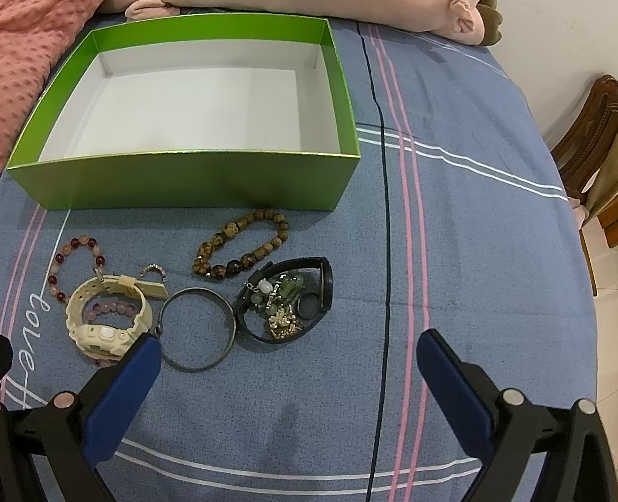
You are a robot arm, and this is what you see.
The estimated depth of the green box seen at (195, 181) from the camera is 0.20 m.
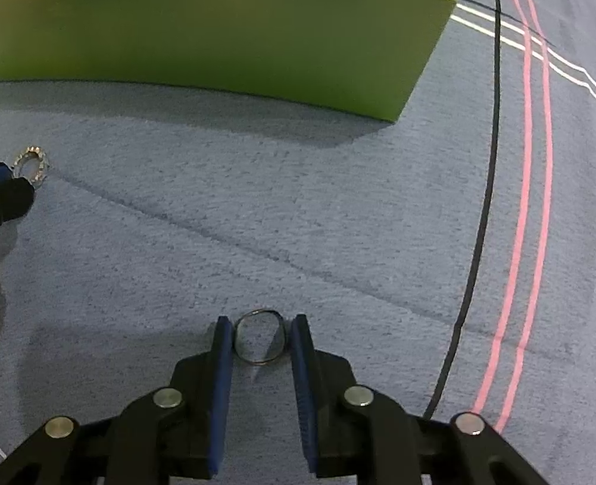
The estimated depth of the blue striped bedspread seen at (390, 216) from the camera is 0.14 m.
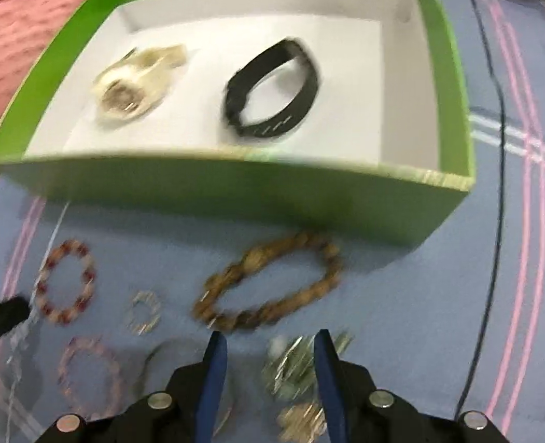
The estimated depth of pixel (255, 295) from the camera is 0.16 m.
